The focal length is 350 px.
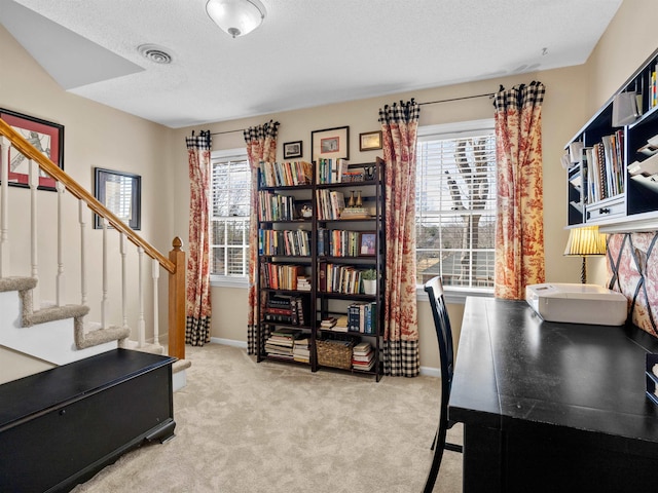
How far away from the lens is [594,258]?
2.46m

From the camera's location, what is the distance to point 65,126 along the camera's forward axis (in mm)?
3271

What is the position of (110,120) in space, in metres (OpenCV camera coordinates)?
(-2.27, -1.31, 3.67)

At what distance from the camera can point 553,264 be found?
2803mm

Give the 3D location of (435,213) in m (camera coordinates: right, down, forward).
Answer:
(0.98, -0.31, 3.24)

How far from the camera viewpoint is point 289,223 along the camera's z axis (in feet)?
12.1

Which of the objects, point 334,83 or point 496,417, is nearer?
point 496,417

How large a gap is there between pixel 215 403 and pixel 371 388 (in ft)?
4.04

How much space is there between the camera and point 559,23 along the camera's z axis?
2174mm

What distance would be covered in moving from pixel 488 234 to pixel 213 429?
2.63 m

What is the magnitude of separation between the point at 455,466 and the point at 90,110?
4.25 m

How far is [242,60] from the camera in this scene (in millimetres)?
2656

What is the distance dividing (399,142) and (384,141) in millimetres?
152

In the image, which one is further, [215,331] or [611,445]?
[215,331]

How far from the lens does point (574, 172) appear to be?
2158 millimetres

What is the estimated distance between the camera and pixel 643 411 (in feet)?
2.66

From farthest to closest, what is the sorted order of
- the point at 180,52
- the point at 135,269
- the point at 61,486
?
the point at 135,269 > the point at 180,52 > the point at 61,486

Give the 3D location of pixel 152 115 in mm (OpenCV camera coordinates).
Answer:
(-1963, -1460, 3938)

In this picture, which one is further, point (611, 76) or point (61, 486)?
point (611, 76)

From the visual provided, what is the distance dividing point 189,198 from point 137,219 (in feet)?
2.08

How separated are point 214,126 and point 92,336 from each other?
9.02 feet

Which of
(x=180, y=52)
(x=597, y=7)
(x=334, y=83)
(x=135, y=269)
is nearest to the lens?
(x=597, y=7)

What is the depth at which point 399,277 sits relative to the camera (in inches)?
124
